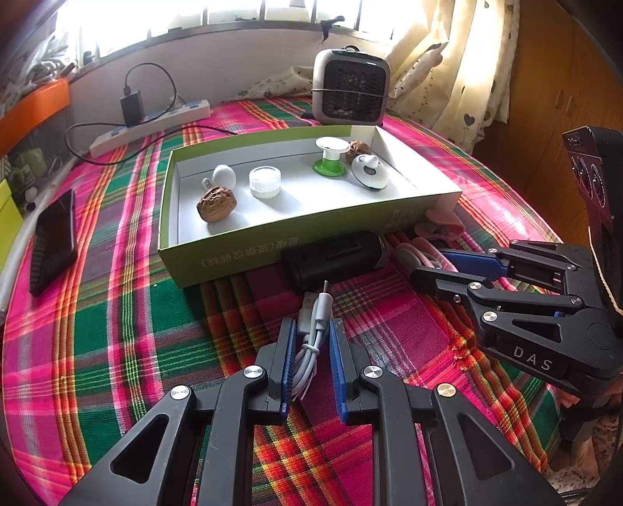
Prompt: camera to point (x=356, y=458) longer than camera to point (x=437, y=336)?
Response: no

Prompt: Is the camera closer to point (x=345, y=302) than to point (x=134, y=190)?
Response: yes

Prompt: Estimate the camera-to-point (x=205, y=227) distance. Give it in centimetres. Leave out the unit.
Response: 16.9

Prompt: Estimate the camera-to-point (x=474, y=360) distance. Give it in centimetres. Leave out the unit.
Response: 11.9

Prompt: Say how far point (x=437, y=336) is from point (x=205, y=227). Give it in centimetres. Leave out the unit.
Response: 18.0

